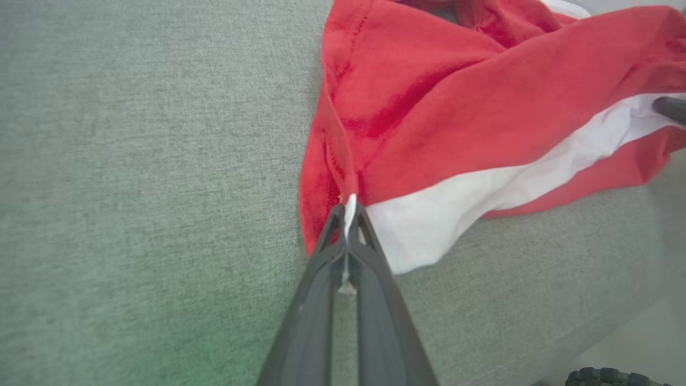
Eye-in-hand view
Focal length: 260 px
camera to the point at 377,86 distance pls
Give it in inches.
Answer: 5.5 in.
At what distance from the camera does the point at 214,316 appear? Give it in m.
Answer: 0.091 m.
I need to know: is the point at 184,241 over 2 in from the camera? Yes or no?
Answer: Yes.
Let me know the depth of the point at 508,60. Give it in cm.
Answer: 14.6 cm.
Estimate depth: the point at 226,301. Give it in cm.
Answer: 9.4 cm.
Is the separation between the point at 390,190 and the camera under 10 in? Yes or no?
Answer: Yes.
